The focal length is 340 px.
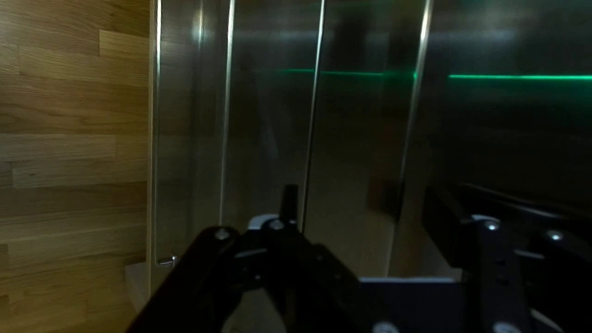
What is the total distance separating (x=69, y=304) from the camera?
784 millimetres

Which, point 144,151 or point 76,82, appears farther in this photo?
point 144,151

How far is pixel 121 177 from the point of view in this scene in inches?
31.53

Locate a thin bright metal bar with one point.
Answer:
[422, 48]

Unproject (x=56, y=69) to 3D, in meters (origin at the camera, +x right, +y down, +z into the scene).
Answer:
(-0.493, -0.201, 0.691)

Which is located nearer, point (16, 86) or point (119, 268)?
point (16, 86)

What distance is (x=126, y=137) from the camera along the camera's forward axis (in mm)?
790

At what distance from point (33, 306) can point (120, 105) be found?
1.571 feet

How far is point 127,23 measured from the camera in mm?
750

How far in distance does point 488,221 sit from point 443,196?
0.03m

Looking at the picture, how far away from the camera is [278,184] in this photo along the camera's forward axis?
0.28 m

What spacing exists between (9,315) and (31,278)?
8.4cm

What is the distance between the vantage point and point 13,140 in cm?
67.0

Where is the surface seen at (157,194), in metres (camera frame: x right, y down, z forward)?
(-0.222, 0.042, 0.532)

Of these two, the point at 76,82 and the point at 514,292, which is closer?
the point at 514,292

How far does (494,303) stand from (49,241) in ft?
2.93

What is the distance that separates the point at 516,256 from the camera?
0.317 ft

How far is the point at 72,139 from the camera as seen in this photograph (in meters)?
0.73
